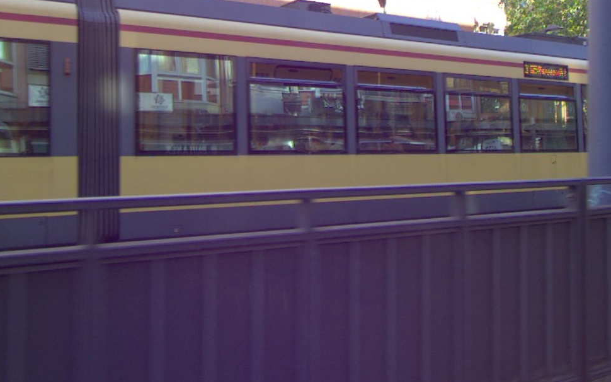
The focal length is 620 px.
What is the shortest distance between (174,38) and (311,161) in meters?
2.54

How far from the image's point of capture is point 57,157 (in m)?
6.95

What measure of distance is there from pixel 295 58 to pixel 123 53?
2415 mm

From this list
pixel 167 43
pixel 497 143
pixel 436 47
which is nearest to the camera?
pixel 167 43

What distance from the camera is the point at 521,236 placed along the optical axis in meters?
9.65

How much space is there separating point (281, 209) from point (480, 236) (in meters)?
3.12

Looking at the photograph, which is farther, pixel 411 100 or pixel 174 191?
pixel 411 100

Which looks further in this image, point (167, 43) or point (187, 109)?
point (187, 109)

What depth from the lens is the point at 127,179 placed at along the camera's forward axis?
7.38 meters

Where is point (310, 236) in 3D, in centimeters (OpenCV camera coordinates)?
(7, 65, 963)

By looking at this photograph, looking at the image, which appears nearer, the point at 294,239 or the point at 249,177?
the point at 249,177

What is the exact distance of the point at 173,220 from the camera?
305 inches

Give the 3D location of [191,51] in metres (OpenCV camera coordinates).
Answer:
(-1.47, -1.72, 7.82)

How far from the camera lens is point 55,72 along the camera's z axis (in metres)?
6.89

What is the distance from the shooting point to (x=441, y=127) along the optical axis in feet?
32.9

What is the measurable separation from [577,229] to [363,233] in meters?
7.07

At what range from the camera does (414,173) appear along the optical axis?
32.1 ft

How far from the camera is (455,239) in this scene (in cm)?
935

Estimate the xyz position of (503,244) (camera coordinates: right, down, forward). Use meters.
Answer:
(2.74, 0.70, 8.83)

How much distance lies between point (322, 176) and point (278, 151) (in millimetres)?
898

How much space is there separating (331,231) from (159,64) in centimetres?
379

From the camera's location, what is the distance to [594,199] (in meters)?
3.33

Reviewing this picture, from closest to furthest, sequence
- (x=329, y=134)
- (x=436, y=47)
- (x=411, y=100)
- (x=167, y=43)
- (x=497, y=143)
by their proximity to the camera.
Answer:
(x=167, y=43) → (x=329, y=134) → (x=436, y=47) → (x=497, y=143) → (x=411, y=100)
